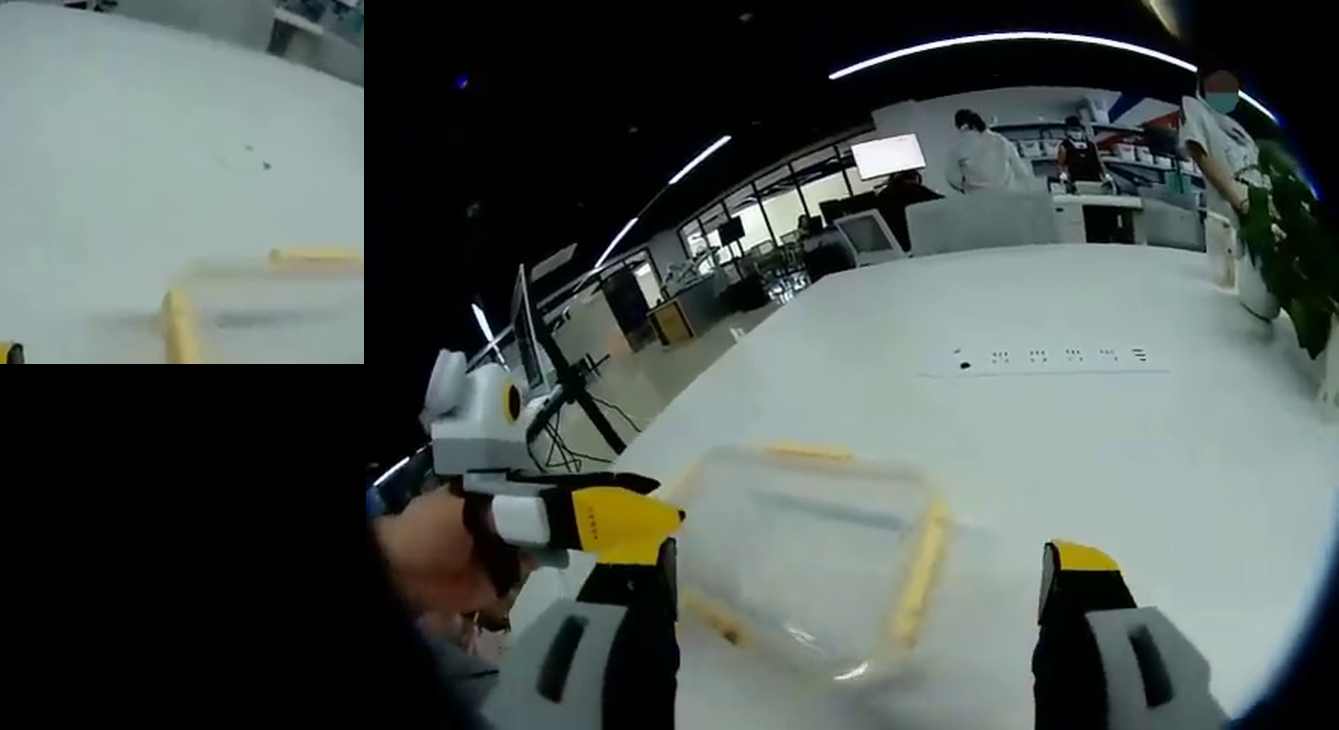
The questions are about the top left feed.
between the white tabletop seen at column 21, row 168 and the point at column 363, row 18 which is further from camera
the point at column 363, row 18
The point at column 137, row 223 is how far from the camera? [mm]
about 264 mm
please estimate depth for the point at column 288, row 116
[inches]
about 21.5 in
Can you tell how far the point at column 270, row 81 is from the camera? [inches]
about 26.8 in
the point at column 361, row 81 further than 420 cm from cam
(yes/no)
no
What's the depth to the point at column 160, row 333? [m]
about 0.194 m
